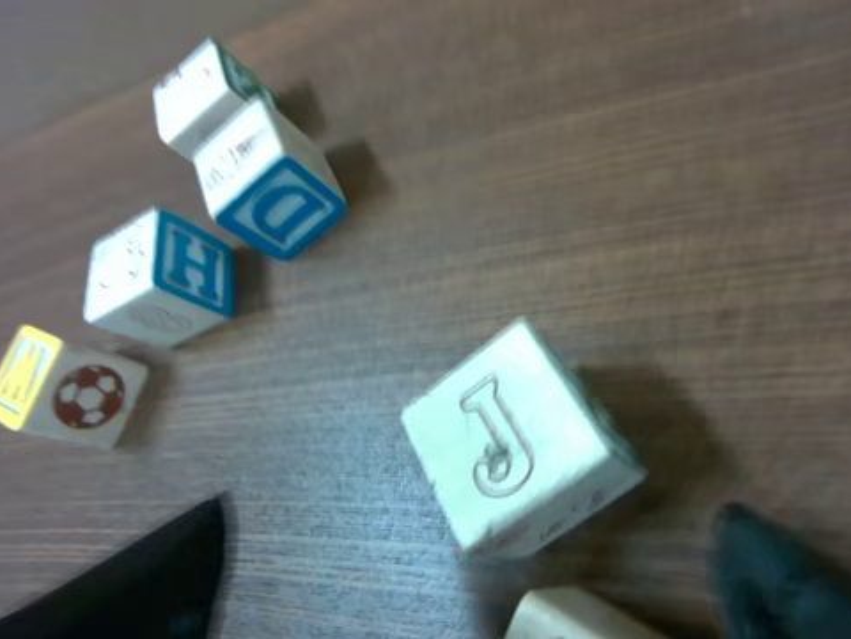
To end up at the small white wooden letter cube seen at (272,192), should the pale cube seen at (62,391) be nudged left or right?
A. right B. left
A. right
If the gripper moves 10 cm straight forward, do its fingertips overshoot the position level with the pale cube seen at (62,391)?
A. Yes B. No
A. Yes
Which vertical direction in the frame gets the small white wooden letter cube seen at (272,192) over to the pale cube seen at (62,391)?
A. down B. up
A. down
